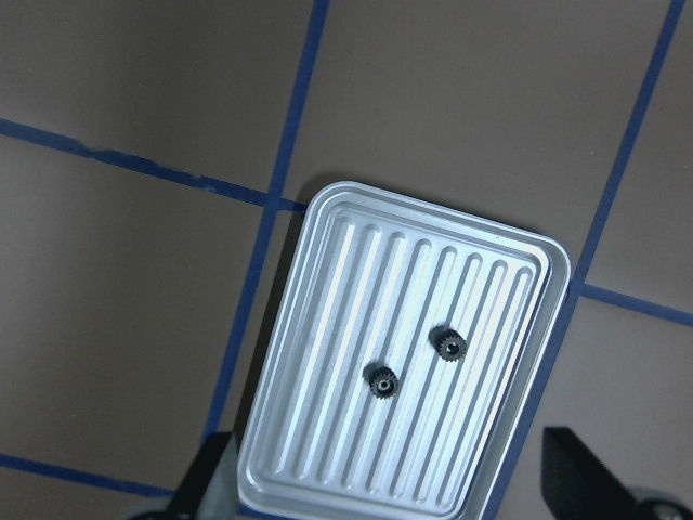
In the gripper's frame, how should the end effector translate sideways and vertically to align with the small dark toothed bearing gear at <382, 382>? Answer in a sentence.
In the gripper's own frame, pointing the fingers straight at the small dark toothed bearing gear at <382, 382> calls for a shift of 0.5 inches right and 2.3 inches down.
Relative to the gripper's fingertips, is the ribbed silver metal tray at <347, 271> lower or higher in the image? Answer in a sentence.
In the image, the ribbed silver metal tray at <347, 271> appears higher than the gripper's fingertips.
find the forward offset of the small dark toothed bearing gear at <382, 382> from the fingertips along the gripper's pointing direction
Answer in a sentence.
The small dark toothed bearing gear at <382, 382> lies ahead of the gripper tips, along the gripper axis, by 8.5 inches.
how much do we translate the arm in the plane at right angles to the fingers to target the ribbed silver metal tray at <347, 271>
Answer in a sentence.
Lining the jaws up with the ribbed silver metal tray at <347, 271> requires a translation of 0.5 inches left and 1.0 inches up.
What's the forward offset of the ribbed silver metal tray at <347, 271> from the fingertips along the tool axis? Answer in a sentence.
In the pointing direction, the distance still to close between the jaws and the ribbed silver metal tray at <347, 271> is 8.3 inches.
